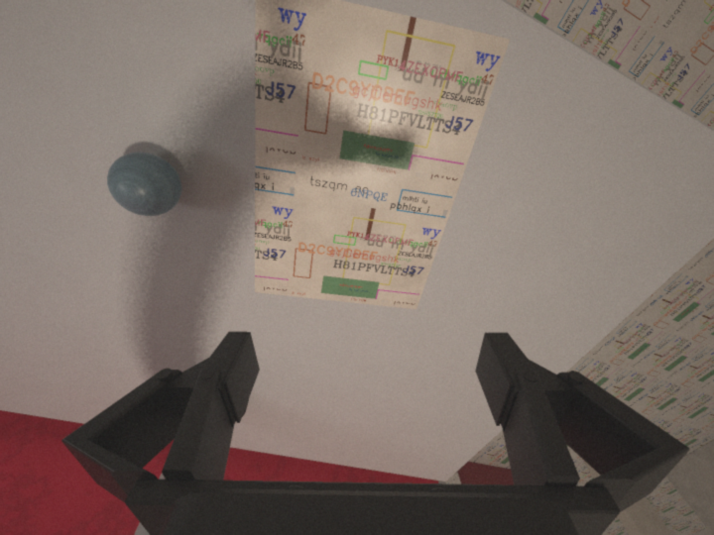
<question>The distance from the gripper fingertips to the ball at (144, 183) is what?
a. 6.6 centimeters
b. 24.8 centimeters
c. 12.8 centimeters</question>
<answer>b. 24.8 centimeters</answer>
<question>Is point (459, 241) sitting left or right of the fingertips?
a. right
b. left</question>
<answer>a. right</answer>
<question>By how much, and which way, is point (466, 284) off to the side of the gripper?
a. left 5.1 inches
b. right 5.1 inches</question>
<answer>b. right 5.1 inches</answer>
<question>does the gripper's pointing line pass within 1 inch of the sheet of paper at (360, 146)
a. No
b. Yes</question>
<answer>a. No</answer>
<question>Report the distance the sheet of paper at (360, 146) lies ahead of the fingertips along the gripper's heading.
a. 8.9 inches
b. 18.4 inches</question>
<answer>a. 8.9 inches</answer>
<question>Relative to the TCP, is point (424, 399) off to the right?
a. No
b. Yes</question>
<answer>b. Yes</answer>
